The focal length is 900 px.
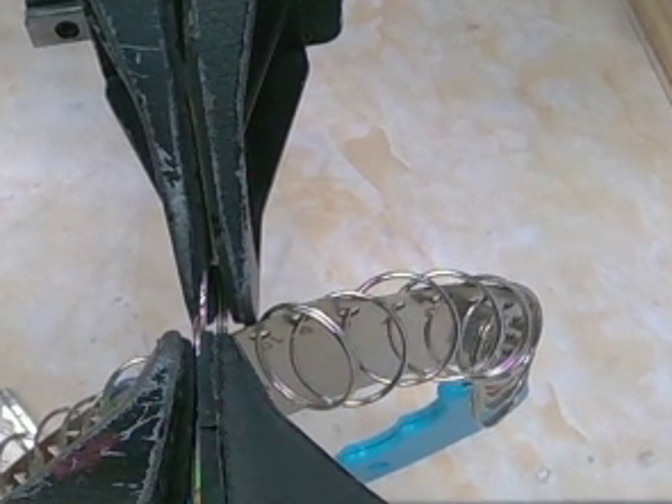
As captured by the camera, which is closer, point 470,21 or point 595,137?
point 595,137

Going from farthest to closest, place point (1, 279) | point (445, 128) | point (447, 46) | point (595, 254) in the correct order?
point (447, 46), point (445, 128), point (595, 254), point (1, 279)

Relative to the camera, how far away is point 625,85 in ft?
1.727

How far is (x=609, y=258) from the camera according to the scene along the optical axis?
43.5 centimetres

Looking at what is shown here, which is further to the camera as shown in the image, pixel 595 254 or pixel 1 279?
pixel 595 254

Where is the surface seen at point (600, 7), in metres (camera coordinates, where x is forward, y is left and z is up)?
(0.571, -0.162, 0.151)

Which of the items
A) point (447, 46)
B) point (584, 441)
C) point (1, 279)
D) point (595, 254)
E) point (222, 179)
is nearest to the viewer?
point (222, 179)

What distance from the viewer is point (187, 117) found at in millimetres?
168

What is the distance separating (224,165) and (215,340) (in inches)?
1.69

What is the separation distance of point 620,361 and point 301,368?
0.846 feet

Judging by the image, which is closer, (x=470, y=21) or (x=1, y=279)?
(x=1, y=279)

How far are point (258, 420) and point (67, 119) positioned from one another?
0.331 meters

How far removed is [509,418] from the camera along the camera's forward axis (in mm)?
364

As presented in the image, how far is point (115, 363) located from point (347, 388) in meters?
0.176

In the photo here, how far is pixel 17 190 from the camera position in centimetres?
36.9

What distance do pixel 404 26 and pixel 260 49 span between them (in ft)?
1.138

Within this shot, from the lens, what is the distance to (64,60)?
1.395 feet

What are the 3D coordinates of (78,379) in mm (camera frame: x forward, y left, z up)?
(323, 95, -47)

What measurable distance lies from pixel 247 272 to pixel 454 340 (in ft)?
0.149

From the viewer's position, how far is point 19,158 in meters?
0.380

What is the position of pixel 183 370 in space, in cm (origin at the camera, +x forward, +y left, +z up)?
(12.3, 2.1, -1.6)

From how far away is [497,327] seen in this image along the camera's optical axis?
192mm

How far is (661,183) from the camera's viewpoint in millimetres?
479
